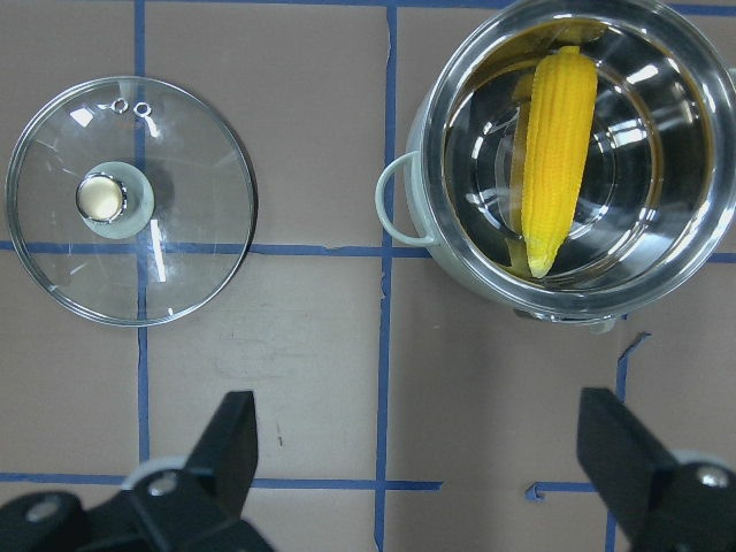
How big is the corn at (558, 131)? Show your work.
Real size ≈ 18.8 cm
Opposite edges: (541, 278), (569, 46)
Size in pixels = √((569 - 541)² + (278 - 46)²) = 234 px
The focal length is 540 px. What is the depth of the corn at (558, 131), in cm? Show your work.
Distance = focal length × real size / size in pixels = 540 × 18.8 / 234 = 43.4 cm
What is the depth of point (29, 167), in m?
0.507
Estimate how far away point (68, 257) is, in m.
0.518
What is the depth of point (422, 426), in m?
0.540
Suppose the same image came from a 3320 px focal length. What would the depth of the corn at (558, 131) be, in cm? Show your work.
Distance = focal length × real size / size in pixels = 3320 × 18.8 / 234 = 266.7 cm
